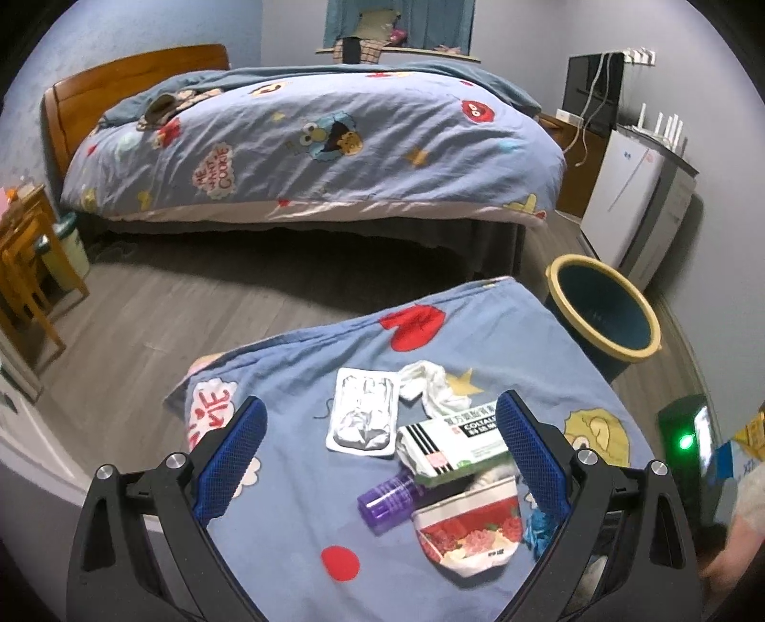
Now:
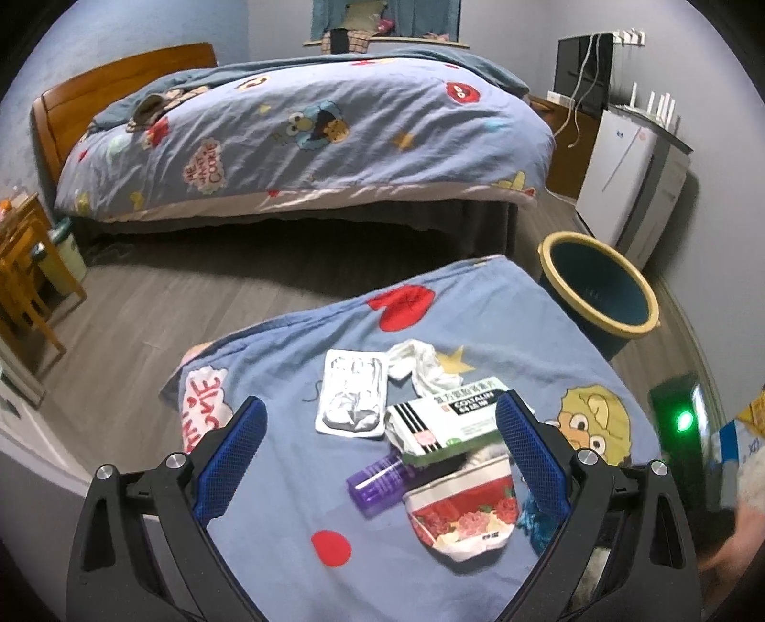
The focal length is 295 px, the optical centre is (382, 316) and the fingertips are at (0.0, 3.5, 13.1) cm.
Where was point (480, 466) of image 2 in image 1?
[488, 487]
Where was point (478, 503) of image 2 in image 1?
[485, 522]
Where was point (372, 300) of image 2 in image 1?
[384, 319]
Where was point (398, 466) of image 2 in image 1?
[409, 485]
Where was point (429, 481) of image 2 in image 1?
[438, 500]
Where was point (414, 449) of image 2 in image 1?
[427, 471]
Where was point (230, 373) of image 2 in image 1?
[240, 388]
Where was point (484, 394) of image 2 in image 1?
[492, 417]
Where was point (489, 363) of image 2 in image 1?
[497, 385]
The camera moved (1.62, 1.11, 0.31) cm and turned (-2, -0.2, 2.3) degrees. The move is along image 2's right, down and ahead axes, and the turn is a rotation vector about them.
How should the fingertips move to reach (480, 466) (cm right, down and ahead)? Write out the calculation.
In image 1: (488, 487)
Lens distortion: too large to triangulate
Estimated depth ≈ 20.7 cm
Right of the camera ≈ 7.9 cm
Down from the camera ≈ 12.2 cm
From the fingertips = (right, down, depth) − fingertips = (7.9, 12.2, 20.7) − (0.0, 3.5, 13.1) = (7.9, 8.7, 7.6) cm
Between the fingers? no
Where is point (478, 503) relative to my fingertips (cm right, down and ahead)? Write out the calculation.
In image 1: (485, 522)
Lens distortion: too large to triangulate
Estimated depth ≈ 19.4 cm
Right of the camera ≈ 7.8 cm
Down from the camera ≈ 15.1 cm
From the fingertips = (right, down, depth) − fingertips = (7.8, 15.1, 19.4) − (0.0, 3.5, 13.1) = (7.8, 11.6, 6.3) cm
Between the fingers? no
